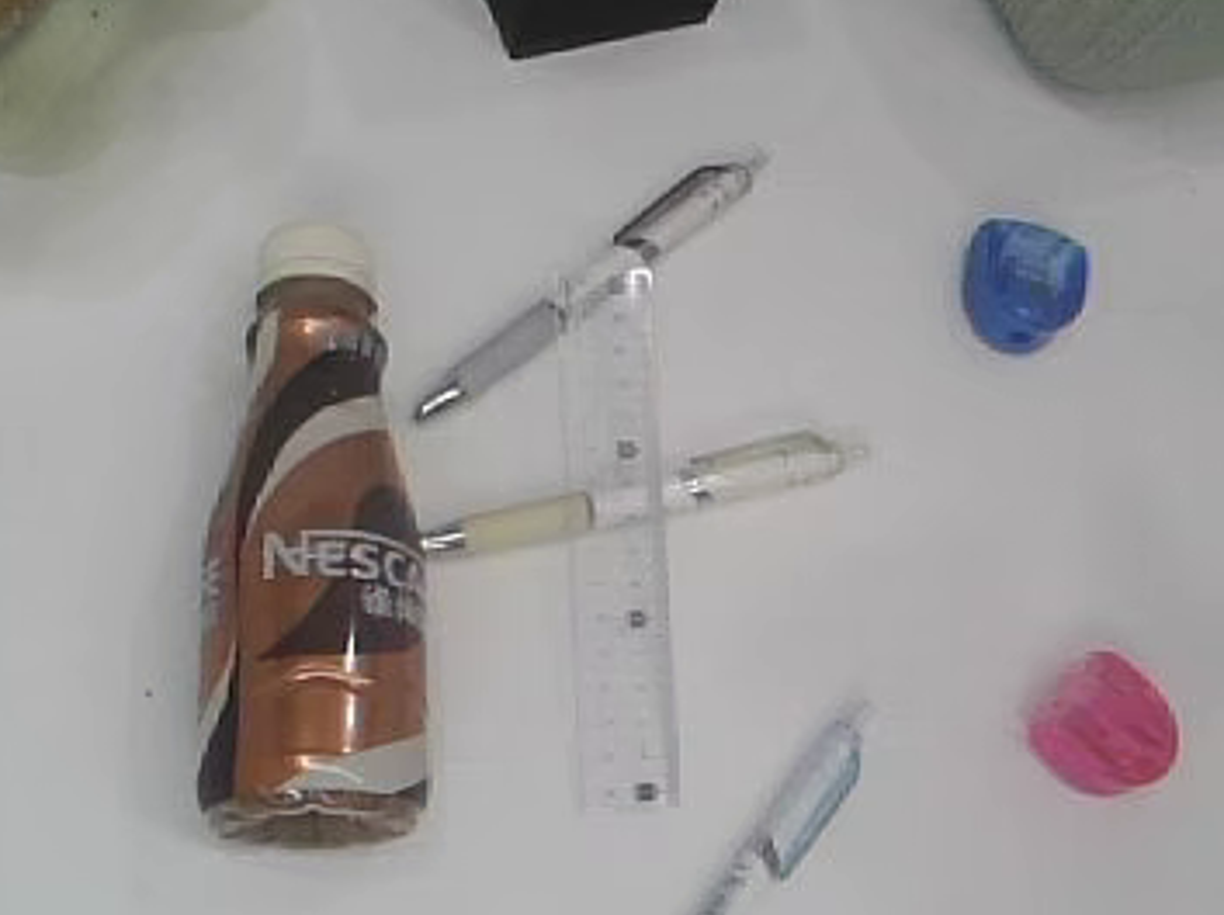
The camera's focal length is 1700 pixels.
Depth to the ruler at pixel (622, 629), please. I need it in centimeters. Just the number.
48.7
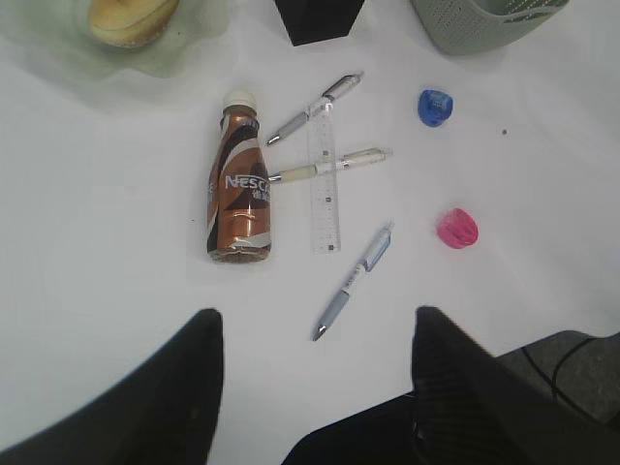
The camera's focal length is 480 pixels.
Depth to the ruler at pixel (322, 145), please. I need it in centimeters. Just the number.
50.3
